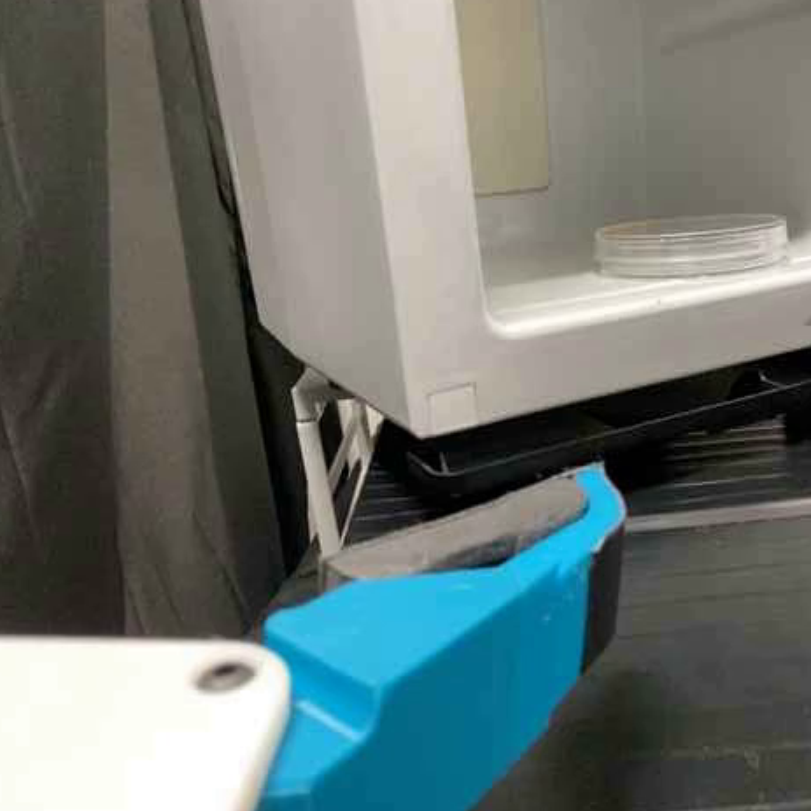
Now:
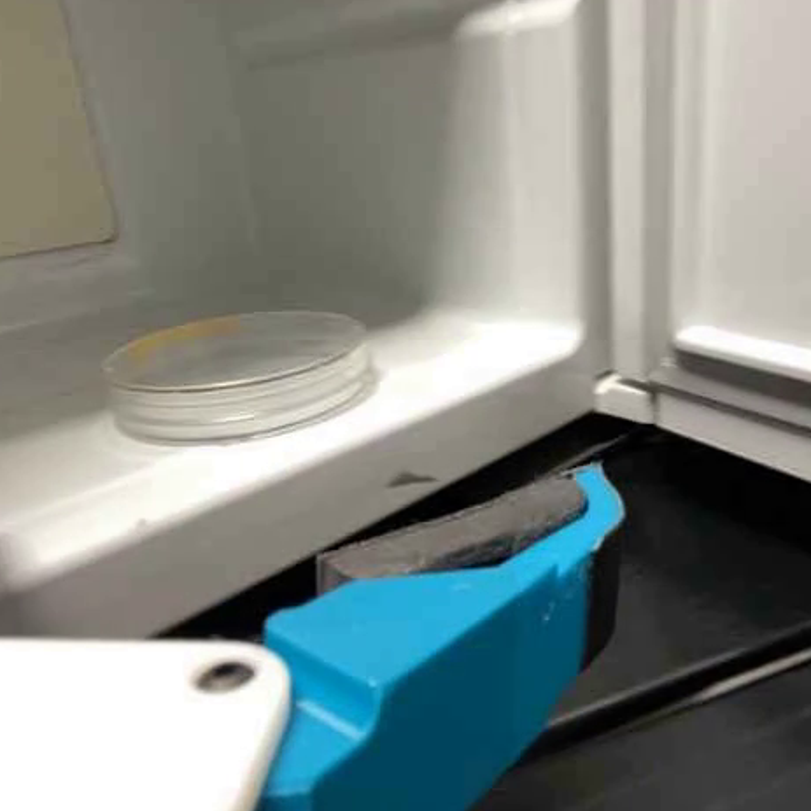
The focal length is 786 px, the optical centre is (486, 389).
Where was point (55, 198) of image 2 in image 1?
[513, 153]
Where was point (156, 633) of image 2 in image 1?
[653, 380]
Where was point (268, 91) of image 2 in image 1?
[678, 68]
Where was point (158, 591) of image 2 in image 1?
[659, 349]
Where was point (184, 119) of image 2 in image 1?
[607, 95]
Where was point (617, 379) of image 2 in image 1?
out of view
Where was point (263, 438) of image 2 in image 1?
[710, 277]
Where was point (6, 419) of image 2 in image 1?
[514, 277]
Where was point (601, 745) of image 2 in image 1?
out of view
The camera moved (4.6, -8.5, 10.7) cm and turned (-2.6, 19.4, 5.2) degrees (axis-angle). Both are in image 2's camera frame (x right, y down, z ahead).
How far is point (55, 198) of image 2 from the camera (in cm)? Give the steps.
In image 1: (513, 153)
Lens distortion: small
Corrected for the turn = (513, 153) rotated by (2.6, -19.4, -5.2) degrees = (212, 111)
Disparity in x = 212 - 55 = 157 px
Pixels from centre = 212 - 486 = -274 px
Depth = (focal length × move right - pixels from centre × move ahead) / disparity = (786 × 4.6 - (-274) × 10.7) / 157 = (3615.6 - (-2931.8)) / 157 = 6547.4 / 157 = 41.7 cm
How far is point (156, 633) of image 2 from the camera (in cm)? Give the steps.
In image 1: (653, 380)
Lens distortion: small
Corrected for the turn = (653, 380) rotated by (2.6, -19.4, -5.2) degrees = (381, 342)
Disparity in y = 342 - 633 = -291 px
Pixels from centre = 342 - 389 = -47 px
Depth = (focal length × move down - pixels from centre × move ahead) / disparity = (786 × (-8.5) - (-47) × 10.7) / (-291) = (-6681 - (-502.9)) / (-291) = -6178.1 / (-291) = 21.2 cm
